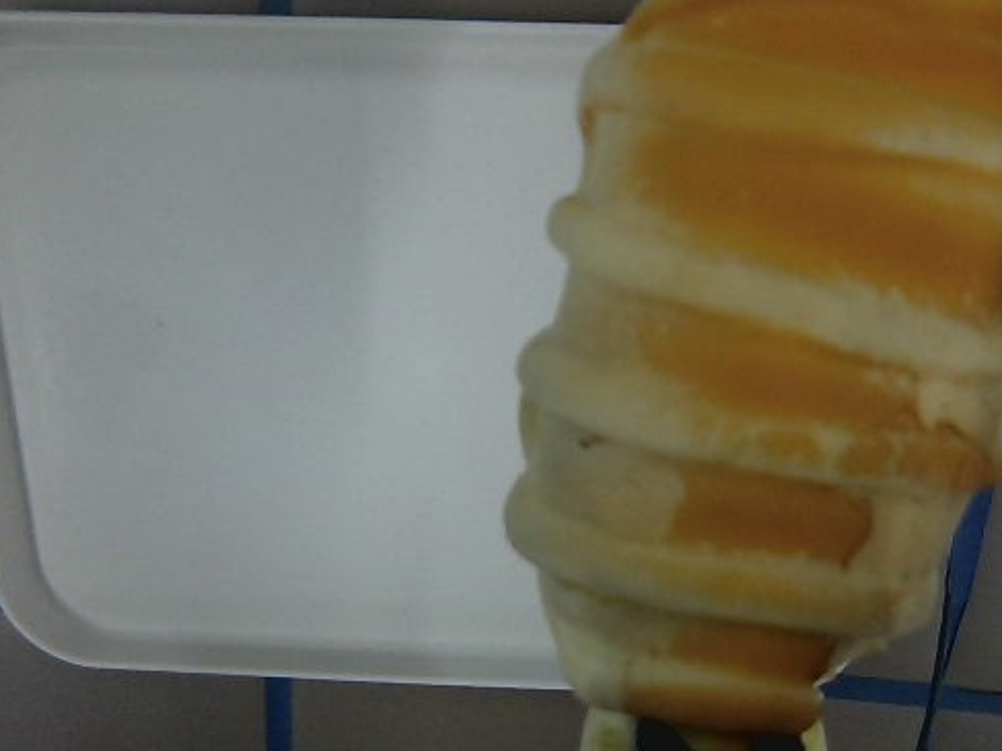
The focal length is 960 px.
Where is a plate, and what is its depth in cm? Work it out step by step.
Pixel: (266, 268)
Endpoints: (271, 673), (290, 19)
Span in the image = √((290 - 271)² + (673 - 19)²) = 654 px
True span ≈ 22.3 cm
Depth = focal length · true span / span in the image = 960 · 22.3 / 654 = 32.7 cm
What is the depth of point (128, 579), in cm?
33.9
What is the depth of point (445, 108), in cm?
29.1
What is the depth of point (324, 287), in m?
0.308
